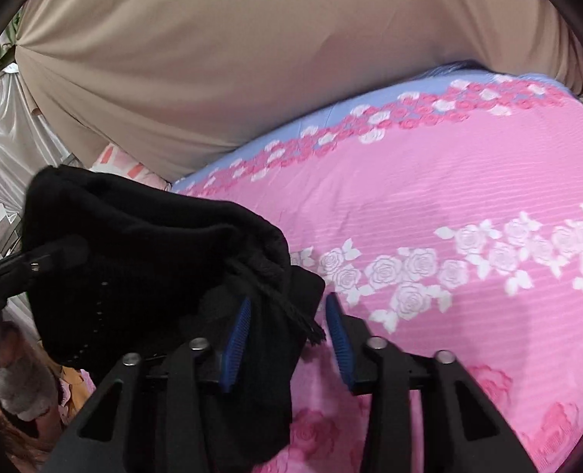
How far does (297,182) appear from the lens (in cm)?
31.2

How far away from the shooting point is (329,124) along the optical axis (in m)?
0.391

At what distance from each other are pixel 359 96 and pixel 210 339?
49.3 centimetres

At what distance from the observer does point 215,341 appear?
0.079 m

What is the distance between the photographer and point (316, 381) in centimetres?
12.3

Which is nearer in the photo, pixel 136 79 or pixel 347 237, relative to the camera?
pixel 347 237

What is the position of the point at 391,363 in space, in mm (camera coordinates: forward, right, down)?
(64, 33, 42)

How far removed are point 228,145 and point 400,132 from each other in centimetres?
48.8

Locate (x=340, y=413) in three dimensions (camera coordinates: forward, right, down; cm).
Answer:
(10.1, 2.8, 9.9)

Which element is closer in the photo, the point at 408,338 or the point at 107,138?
the point at 408,338

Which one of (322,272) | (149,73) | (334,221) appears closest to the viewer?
(322,272)

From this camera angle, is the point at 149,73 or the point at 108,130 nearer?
the point at 149,73

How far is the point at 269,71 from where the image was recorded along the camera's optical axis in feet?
1.208

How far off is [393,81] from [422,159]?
297 millimetres

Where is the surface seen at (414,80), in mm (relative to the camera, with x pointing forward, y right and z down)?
(343, 246, -312)

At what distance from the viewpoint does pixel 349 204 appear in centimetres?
22.8

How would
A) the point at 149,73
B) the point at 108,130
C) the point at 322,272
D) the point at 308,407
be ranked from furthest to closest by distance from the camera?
the point at 108,130
the point at 149,73
the point at 322,272
the point at 308,407

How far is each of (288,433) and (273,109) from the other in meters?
0.543

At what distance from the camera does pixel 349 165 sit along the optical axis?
275 millimetres

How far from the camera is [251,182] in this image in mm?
396

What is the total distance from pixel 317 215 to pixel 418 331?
0.508 feet

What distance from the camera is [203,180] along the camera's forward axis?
0.589 metres

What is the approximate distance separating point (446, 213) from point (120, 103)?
78.9cm
